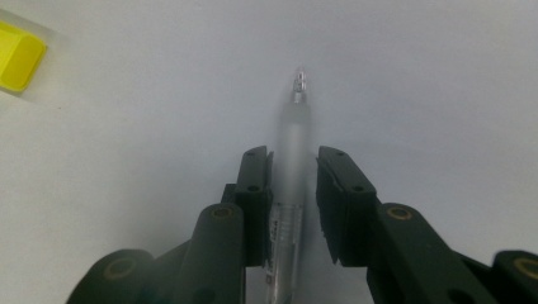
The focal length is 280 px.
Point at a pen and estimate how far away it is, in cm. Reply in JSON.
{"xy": [293, 132], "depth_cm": 11.2}
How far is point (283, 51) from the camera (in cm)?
11.9
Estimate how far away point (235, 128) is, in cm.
11.5
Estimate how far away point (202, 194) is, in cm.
11.2
